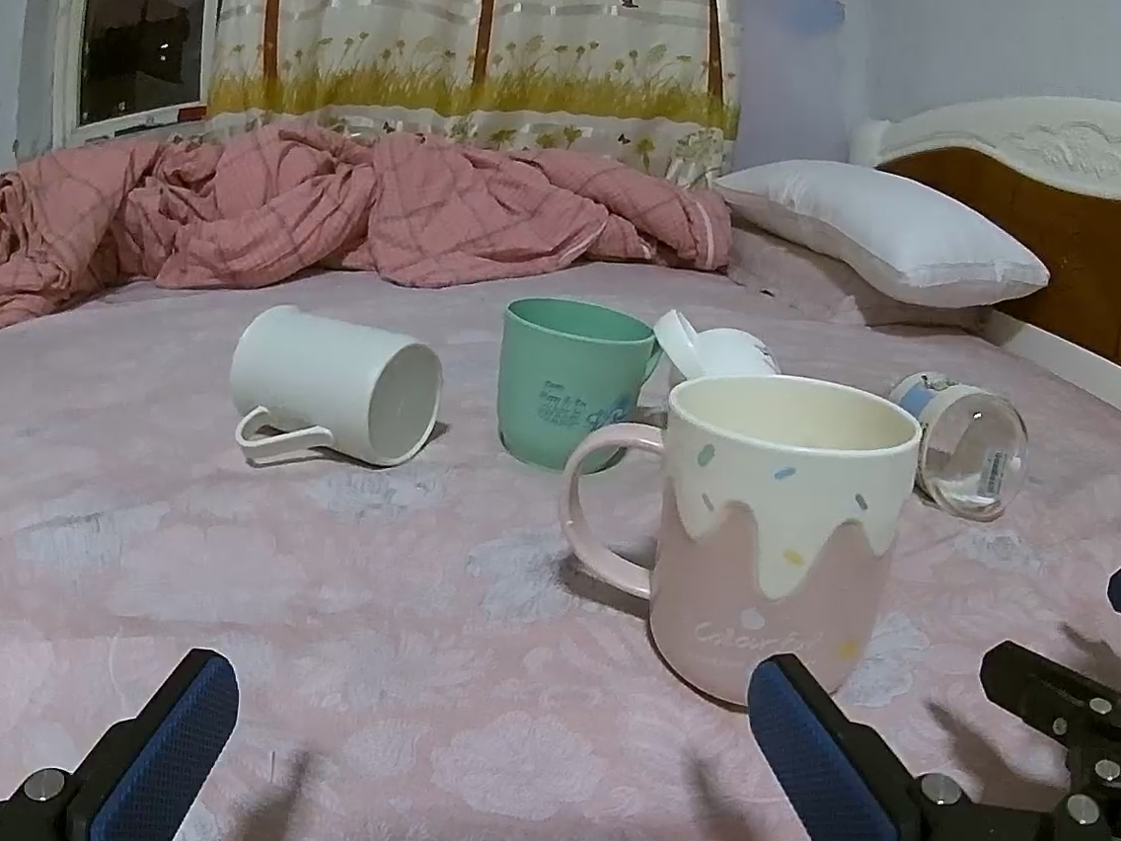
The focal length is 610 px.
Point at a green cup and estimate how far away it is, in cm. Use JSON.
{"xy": [576, 361], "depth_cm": 31.8}
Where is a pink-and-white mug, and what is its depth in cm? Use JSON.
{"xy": [789, 477], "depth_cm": 13.9}
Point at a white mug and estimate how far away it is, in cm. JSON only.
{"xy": [351, 388], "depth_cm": 31.0}
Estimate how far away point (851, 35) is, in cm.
106.0
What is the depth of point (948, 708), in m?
0.15
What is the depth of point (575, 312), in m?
0.39
